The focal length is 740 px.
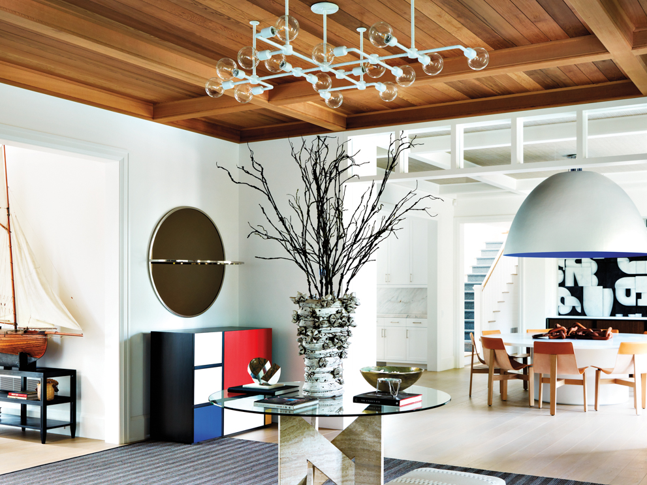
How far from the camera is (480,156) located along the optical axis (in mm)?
9977

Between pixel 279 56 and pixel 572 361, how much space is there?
465 centimetres

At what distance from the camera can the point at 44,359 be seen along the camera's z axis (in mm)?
6423

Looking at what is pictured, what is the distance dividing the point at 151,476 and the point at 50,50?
9.17 feet

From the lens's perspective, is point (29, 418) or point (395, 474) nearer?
point (395, 474)

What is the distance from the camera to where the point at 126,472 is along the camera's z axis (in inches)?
192

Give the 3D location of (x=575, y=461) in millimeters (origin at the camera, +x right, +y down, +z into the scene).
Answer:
(1803, 1569, 5164)

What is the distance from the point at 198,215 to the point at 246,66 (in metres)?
3.25

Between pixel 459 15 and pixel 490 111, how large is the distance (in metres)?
1.82

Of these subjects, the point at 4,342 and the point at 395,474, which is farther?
the point at 4,342

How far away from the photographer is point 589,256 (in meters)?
5.62

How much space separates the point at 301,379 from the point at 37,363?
7.64 ft

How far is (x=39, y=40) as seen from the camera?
14.8 feet

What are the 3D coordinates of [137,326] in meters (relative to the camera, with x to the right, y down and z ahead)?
(-1.52, 0.68, 5.99)

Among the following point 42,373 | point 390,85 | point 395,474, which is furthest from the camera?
point 42,373

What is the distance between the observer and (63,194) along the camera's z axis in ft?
20.7

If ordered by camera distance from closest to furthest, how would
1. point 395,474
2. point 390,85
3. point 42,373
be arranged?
point 390,85
point 395,474
point 42,373

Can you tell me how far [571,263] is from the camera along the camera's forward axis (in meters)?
11.3

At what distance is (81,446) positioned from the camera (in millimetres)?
5710

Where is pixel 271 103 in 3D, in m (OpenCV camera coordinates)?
(-0.38, -1.02, 5.49)

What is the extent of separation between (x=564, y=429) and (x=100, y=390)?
4023 mm

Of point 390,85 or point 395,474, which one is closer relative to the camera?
point 390,85

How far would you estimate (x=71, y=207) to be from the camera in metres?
6.26
